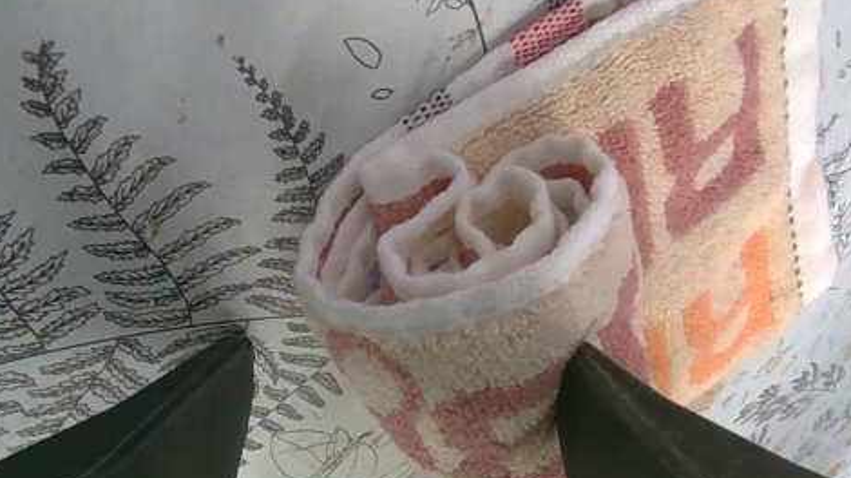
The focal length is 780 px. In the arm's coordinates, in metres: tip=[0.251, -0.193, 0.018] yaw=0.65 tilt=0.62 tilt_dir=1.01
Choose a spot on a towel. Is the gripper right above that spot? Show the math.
Towel: pixel (582, 205)
Where the gripper would land: (398, 352)
Offset right in the image ≈ 0.028 m
Offset up in the image ≈ 0.032 m
Image right, in the arm's axes = (cos(yaw), sin(yaw)) = (cos(0.65), sin(0.65)) = (0.796, 0.605)
Image up, in the arm's axes = (-sin(yaw), cos(yaw)) = (-0.605, 0.796)
Move = offset right · image right + offset up · image up = 0.028 · (0.796, 0.605) + 0.032 · (-0.605, 0.796) = (0.003, 0.042) m
New position = tip + move = (0.251, -0.193) + (0.003, 0.042) = (0.254, -0.151) m
Distance to move = √(0.003² + 0.042²) = 0.042 m
Lined up (within 0.02 m)? 0.042 ≥ 0.02, so no
